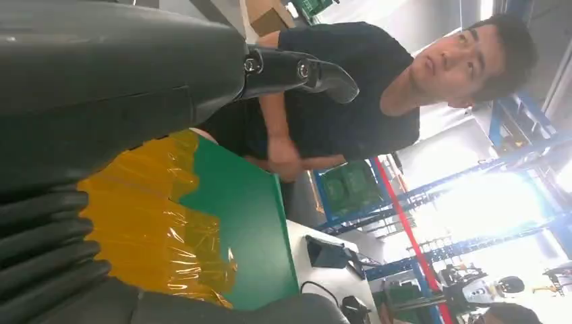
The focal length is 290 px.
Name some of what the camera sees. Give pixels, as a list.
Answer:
- seated person (378,131)

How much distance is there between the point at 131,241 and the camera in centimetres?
33.4

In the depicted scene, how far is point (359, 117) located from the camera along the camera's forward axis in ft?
2.51
